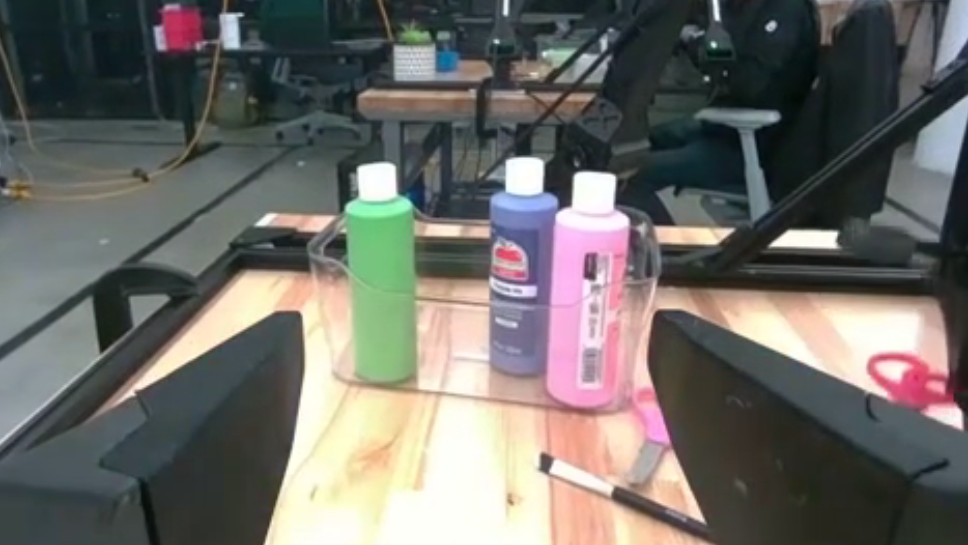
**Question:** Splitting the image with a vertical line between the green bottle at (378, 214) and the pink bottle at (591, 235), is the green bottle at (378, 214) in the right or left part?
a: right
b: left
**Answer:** b: left

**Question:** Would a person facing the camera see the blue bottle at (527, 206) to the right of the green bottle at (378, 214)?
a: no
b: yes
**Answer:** a: no

